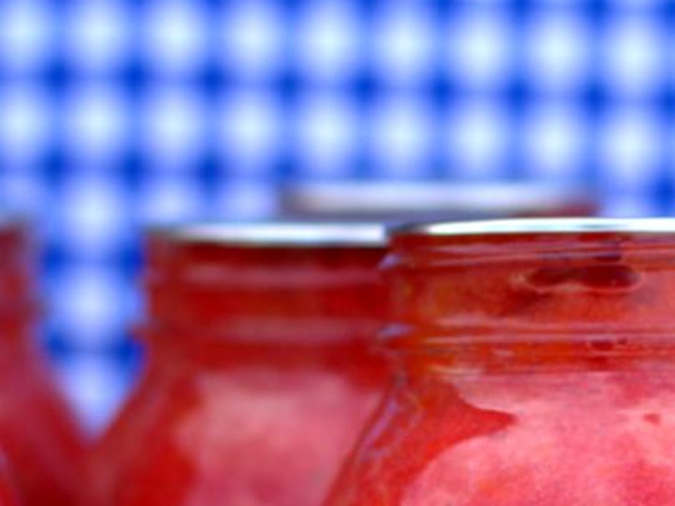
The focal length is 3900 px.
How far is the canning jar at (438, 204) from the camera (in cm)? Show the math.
Edge pixels: (278, 200), (599, 204)
True size: about 6.3 cm
Size in the image = sqrt((599 - 278)^2 + (204 - 200)^2) = 321 px
Depth = focal length * true size / size in the image = 3900 * 6.3 / 321 = 76.5 cm
